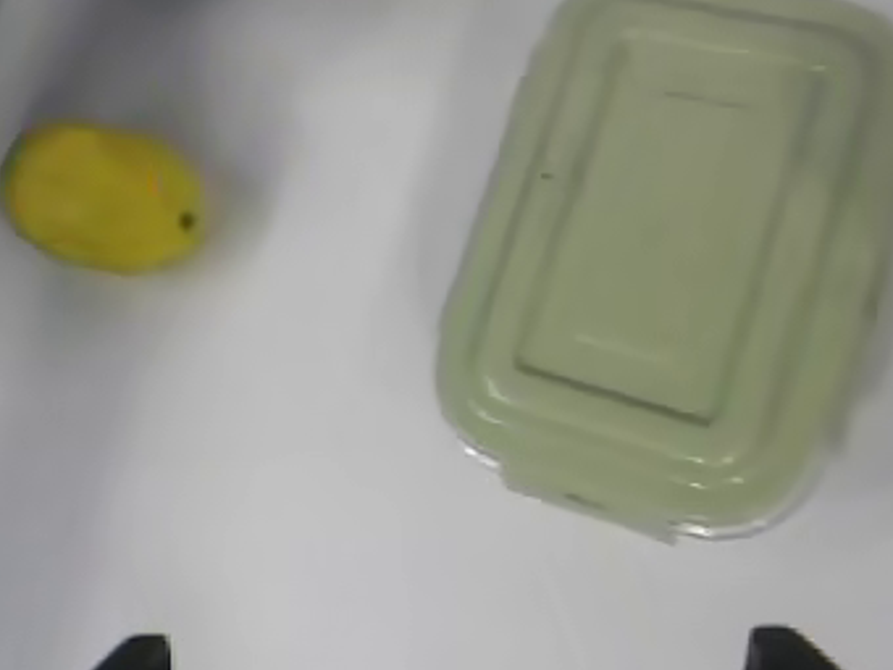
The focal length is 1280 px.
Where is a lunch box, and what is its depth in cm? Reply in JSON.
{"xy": [681, 248], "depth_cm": 33.6}
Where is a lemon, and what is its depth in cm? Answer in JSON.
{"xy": [103, 198], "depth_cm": 39.7}
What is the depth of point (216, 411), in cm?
42.8
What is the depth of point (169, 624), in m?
0.419
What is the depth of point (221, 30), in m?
0.454
